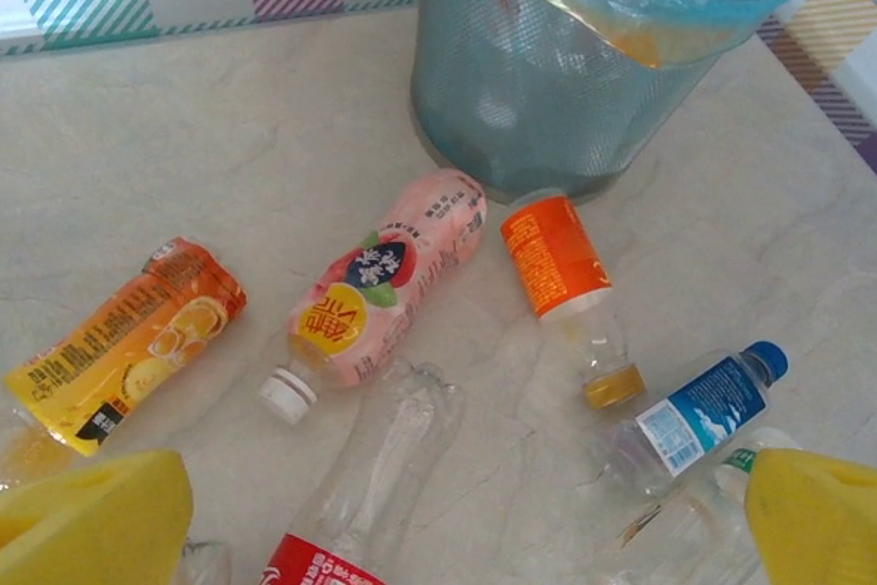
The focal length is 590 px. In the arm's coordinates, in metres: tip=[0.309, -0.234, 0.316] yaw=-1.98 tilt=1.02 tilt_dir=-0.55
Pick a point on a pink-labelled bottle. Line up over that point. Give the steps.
Pink-labelled bottle: pixel (386, 281)
Going straight down, the gripper lands at: (361, 575)
Error right in the image ≈ 0.002 m
Error up in the image ≈ 0.162 m
Image right, in the arm's axes = (cos(yaw), sin(yaw)) = (cos(-1.98), sin(-1.98)) = (-0.398, -0.917)
Image up, in the arm's axes = (-sin(yaw), cos(yaw)) = (0.917, -0.398)
Move = error right × image right + error up × image up = 0.002 × (-0.398, -0.917) + 0.162 × (0.917, -0.398) = (0.148, -0.066) m
Target = tip + move = (0.309, -0.234) + (0.148, -0.066) = (0.457, -0.300) m
Length of the move = √(0.148² + (-0.066)²) = 0.162 m
Lined up before moving (within 0.02 m)? 0.162 ≥ 0.02, so no
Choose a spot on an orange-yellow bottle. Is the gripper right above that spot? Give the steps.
Orange-yellow bottle: pixel (132, 339)
Going straight down, the gripper lands at: (361, 575)
Error right in the image ≈ -0.137 m
Error up in the image ≈ 0.116 m
Image right, in the arm's axes = (cos(yaw), sin(yaw)) = (cos(-1.98), sin(-1.98)) = (-0.398, -0.917)
Image up, in the arm's axes = (-sin(yaw), cos(yaw)) = (0.917, -0.398)
Move = error right × image right + error up × image up = -0.137 × (-0.398, -0.917) + 0.116 × (0.917, -0.398) = (0.161, 0.079) m
Target = tip + move = (0.309, -0.234) + (0.161, 0.079) = (0.470, -0.155) m
Length of the move = √(0.161² + 0.079²) = 0.179 m
Lined up (within 0.02 m)? 0.179 ≥ 0.02, so no
